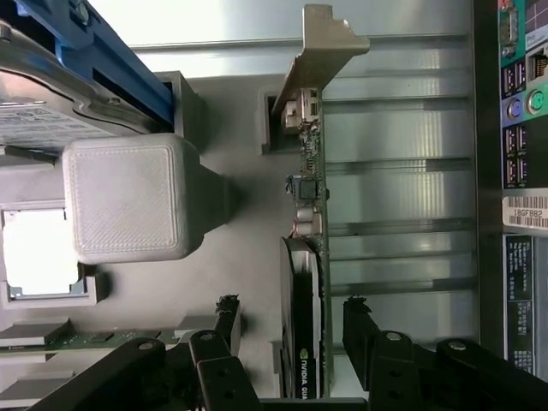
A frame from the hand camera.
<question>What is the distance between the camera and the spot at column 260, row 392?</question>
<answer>219 millimeters</answer>
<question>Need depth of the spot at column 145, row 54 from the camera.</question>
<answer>217 millimeters</answer>
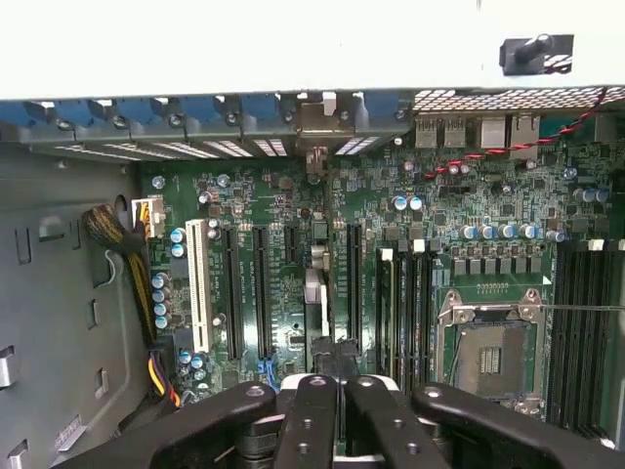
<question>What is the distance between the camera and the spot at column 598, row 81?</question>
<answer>101 millimeters</answer>
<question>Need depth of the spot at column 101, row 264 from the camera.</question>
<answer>209 millimeters</answer>
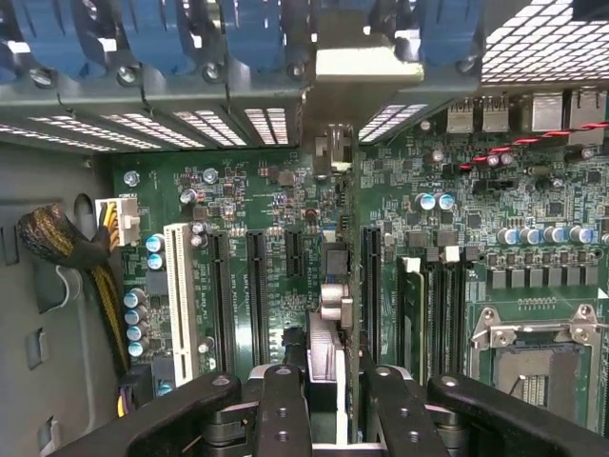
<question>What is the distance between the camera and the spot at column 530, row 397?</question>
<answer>216 millimeters</answer>
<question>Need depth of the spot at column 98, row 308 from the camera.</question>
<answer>194 millimeters</answer>
